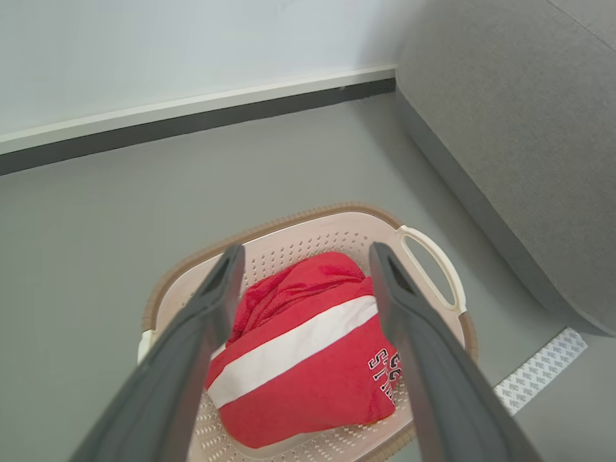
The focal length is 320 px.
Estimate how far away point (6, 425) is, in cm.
32.3
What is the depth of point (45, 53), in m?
0.38
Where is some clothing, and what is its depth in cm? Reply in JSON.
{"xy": [303, 346], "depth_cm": 32.4}
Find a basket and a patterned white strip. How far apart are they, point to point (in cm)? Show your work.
Basket: pixel (315, 235), depth ≈ 38.0 cm
Patterned white strip: pixel (539, 368), depth ≈ 42.7 cm
Gap in the image plane ≈ 37.0 cm
Depth gap = 42.7 - 38.0 = 4.7 cm
Total distance = √(gap in the image plane² + depth gap²) = √(37.0² + 4.7²) = 37.3 cm
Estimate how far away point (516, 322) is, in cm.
45.7
